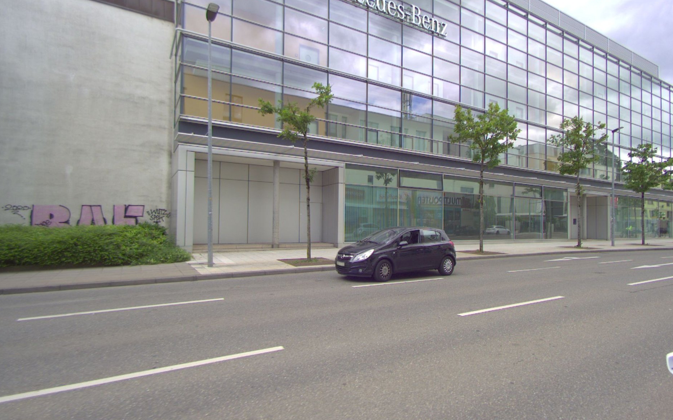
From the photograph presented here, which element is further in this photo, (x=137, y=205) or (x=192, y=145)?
(x=137, y=205)

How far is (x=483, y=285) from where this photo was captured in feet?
27.5

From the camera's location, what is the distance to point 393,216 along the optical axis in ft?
66.7

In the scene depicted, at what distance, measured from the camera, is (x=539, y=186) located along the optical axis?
27.5 metres

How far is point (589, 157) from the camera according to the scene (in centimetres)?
2277

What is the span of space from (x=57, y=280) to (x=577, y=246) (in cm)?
2444

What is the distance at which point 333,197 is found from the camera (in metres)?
18.7

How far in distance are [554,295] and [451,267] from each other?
3.85 m

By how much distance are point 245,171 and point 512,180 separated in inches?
755

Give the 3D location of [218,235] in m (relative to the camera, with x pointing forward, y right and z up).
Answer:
(17.27, -5.70, -1.19)

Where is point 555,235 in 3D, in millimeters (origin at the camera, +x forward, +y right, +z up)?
(28825, 17909, -2022)

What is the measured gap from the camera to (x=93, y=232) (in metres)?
11.7

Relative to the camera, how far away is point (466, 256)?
15.5 metres

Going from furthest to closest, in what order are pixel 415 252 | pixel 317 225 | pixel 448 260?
pixel 317 225 → pixel 448 260 → pixel 415 252

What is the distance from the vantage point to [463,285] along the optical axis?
27.6ft

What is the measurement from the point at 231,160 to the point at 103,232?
6896 millimetres

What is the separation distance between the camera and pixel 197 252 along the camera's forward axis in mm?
14524

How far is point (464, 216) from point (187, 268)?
181ft

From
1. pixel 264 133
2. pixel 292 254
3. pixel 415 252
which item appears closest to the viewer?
pixel 415 252

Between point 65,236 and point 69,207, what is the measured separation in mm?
5285

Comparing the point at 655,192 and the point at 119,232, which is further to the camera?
the point at 655,192

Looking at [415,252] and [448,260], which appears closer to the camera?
[415,252]

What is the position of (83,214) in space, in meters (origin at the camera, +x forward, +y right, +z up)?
(15.62, -11.06, -0.19)
